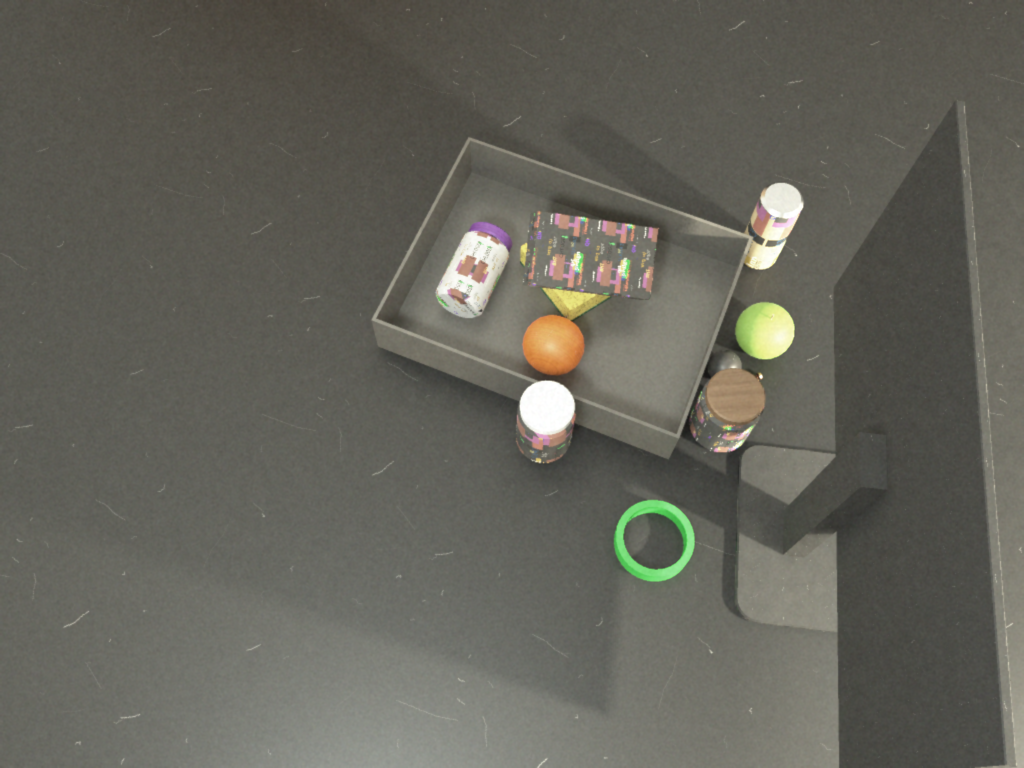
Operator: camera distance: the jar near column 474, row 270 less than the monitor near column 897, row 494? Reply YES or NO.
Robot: NO
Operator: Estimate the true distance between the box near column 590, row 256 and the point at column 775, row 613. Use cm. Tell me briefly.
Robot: Around 48.0 cm, point to point.
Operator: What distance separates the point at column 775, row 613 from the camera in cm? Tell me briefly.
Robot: Estimated at 113.6 cm.
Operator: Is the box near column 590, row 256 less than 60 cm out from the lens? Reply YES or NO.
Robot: NO
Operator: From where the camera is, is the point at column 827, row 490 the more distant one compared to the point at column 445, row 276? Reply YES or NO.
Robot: NO
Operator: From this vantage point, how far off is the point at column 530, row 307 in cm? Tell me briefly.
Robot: 129.8 cm from the camera.
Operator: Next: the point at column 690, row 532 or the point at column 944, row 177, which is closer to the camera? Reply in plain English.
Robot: The point at column 944, row 177, by the look of it.
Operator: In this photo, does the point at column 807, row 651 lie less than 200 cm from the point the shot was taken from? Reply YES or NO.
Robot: YES
